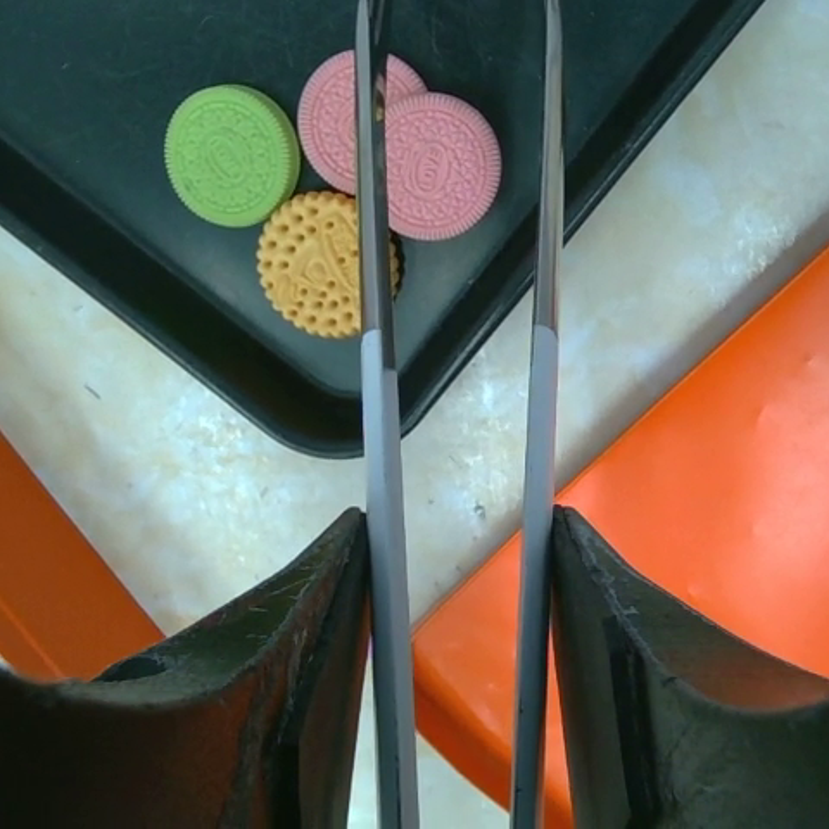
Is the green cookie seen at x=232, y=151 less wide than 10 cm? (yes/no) yes
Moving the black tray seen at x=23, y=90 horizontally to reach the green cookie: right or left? right
